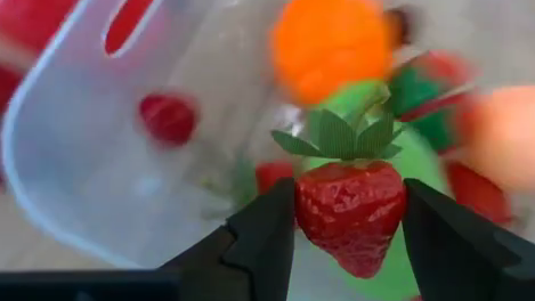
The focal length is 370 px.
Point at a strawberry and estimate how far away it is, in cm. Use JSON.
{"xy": [349, 190], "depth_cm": 9.2}
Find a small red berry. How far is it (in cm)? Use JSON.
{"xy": [169, 114], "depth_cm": 15.6}
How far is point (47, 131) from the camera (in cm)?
14.3
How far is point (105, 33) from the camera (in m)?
0.138
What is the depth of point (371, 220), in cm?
9.1
